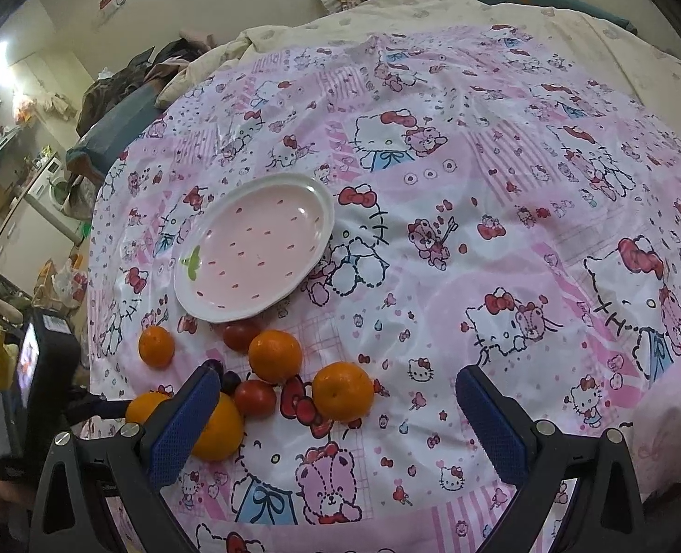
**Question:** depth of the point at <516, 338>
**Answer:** 175 mm.

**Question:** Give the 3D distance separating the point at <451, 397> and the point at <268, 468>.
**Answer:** 146 mm.

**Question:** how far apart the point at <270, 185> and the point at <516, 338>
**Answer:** 314 mm.

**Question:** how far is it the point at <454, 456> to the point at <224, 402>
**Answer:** 180 mm.

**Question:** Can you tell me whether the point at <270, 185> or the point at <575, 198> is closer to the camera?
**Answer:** The point at <575, 198>.

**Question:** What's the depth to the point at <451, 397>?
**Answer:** 169 mm.

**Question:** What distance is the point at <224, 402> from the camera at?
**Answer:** 206 mm.

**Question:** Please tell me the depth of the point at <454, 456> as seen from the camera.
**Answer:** 145 mm.

